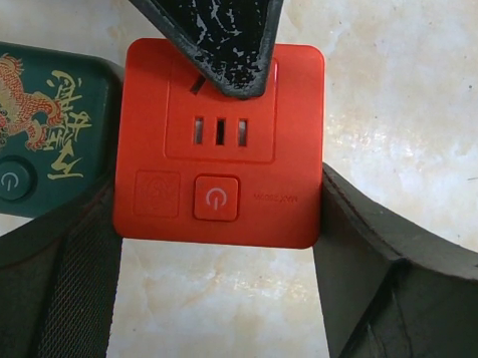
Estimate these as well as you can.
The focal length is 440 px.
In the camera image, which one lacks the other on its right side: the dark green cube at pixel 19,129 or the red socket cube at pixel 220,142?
the red socket cube

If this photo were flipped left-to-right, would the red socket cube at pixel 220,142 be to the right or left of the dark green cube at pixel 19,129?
left

